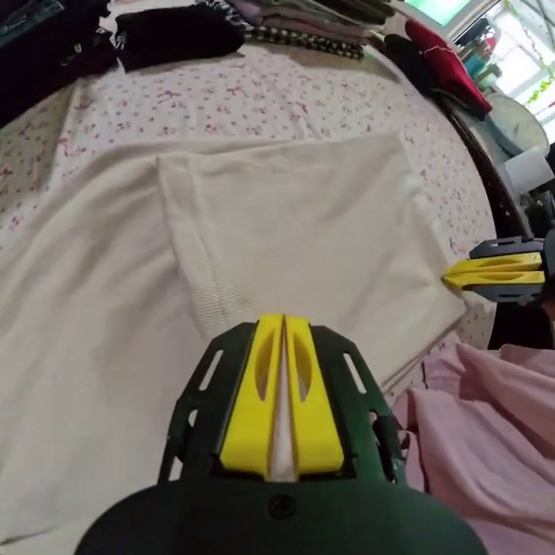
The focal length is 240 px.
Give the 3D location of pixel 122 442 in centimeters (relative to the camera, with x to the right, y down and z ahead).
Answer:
(-13.6, 13.2, 14.9)

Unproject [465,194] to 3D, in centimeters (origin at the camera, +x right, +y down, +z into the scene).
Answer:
(41.4, -20.6, 43.7)

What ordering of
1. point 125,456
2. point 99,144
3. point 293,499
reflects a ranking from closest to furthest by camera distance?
point 293,499, point 125,456, point 99,144

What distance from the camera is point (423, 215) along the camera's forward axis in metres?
0.322

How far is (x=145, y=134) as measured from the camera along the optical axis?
0.250 meters

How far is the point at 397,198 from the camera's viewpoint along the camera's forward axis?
313 mm

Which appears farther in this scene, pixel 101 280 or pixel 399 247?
pixel 399 247

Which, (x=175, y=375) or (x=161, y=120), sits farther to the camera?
(x=161, y=120)

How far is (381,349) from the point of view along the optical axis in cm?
23.6

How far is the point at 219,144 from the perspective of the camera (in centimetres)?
25.8

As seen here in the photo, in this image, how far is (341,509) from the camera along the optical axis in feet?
0.119

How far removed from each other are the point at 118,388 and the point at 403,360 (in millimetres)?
290

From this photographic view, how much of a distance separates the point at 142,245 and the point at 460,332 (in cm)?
42.6

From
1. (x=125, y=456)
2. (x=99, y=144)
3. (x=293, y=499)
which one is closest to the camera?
(x=293, y=499)

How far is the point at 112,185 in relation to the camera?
214mm

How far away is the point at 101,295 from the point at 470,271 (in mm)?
424

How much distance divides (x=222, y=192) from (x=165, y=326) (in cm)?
13.9

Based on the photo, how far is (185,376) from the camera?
0.596ft

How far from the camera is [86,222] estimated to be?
19.8 centimetres

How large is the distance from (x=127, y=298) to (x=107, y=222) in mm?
83

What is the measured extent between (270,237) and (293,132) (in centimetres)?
18.4

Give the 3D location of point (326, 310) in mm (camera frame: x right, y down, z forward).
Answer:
(48, 31, 230)

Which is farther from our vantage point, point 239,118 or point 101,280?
point 239,118
